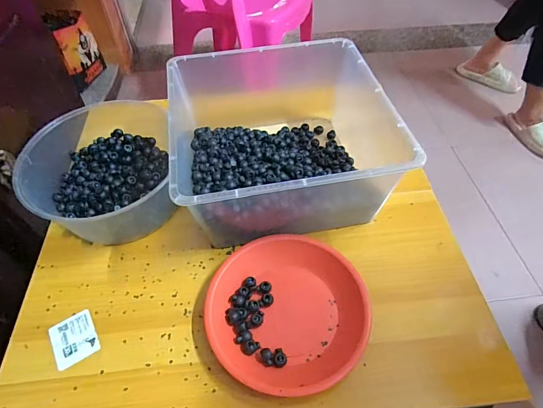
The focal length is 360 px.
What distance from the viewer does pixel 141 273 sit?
49.1 cm

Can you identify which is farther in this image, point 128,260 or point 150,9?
point 150,9

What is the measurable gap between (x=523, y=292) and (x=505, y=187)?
53.7cm

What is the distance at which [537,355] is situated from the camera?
0.900 metres

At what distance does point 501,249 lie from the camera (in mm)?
1056

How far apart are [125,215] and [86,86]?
113.3cm

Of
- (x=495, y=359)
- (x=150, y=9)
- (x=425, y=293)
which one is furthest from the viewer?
(x=150, y=9)

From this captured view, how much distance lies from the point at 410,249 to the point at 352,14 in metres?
2.475

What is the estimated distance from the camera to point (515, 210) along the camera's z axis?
53.53 inches

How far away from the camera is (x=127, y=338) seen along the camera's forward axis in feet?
1.438

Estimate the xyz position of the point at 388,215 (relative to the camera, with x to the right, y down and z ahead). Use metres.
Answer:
(0.182, 0.019, 0.553)

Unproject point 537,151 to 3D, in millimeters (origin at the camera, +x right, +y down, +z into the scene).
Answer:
(925, -184, 1239)

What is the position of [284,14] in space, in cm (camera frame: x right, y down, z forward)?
(4.0, -57.2, 107.6)

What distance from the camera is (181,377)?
0.412m

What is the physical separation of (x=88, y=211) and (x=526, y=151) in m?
1.405

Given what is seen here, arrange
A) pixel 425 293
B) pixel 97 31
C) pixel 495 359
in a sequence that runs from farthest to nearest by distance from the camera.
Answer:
1. pixel 97 31
2. pixel 425 293
3. pixel 495 359

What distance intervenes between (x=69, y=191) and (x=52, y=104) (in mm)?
228

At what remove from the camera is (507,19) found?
1303 millimetres

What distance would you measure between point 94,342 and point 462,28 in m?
1.891

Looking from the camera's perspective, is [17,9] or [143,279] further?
[17,9]

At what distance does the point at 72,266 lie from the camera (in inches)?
19.70

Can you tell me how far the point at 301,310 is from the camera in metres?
0.453

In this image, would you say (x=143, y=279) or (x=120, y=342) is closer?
(x=120, y=342)
